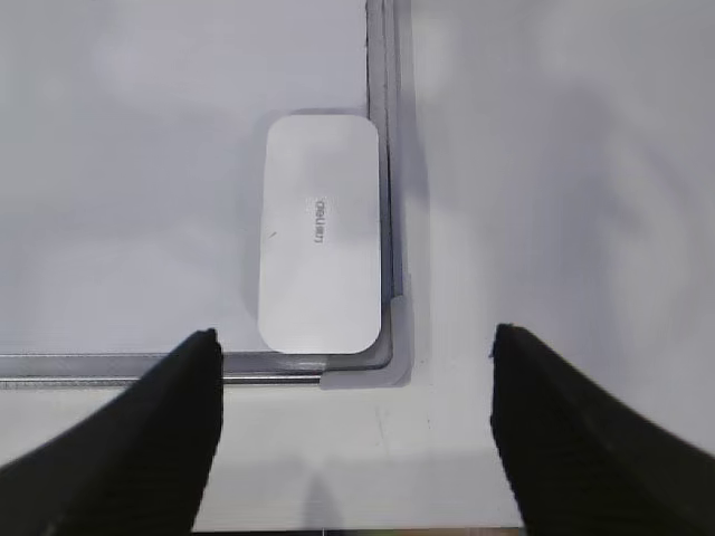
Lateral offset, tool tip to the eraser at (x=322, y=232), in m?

Left: 0.014 meters.

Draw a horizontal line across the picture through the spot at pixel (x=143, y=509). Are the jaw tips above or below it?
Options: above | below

above

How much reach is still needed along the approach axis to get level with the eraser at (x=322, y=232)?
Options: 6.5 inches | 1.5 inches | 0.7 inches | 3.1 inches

6.5 inches

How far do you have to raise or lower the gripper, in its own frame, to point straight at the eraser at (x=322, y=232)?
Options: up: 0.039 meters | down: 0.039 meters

down: 0.039 meters

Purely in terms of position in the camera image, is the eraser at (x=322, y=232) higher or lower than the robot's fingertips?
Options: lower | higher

higher

